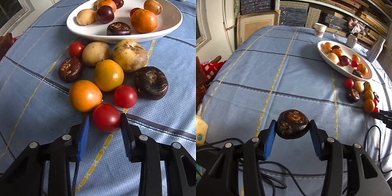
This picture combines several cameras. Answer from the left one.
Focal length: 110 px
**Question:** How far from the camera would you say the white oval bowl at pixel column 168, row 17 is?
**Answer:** Approx. 0.181 m.

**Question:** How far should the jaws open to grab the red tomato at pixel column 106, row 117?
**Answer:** Approx. 0.030 m.

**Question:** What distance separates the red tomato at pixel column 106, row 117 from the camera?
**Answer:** Approx. 0.106 m.

